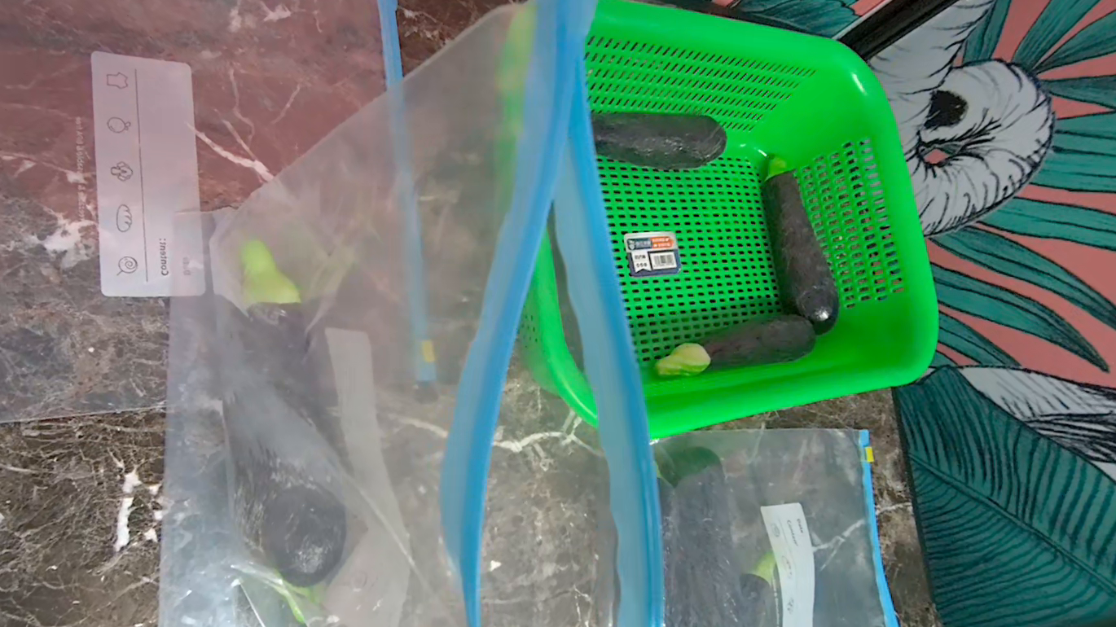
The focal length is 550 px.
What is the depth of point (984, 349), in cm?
57.0
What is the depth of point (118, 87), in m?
0.328
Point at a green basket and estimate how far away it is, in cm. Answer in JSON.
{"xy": [795, 97], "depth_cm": 49.2}
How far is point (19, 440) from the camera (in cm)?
28.4
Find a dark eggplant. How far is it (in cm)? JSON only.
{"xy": [665, 141], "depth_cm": 45.6}
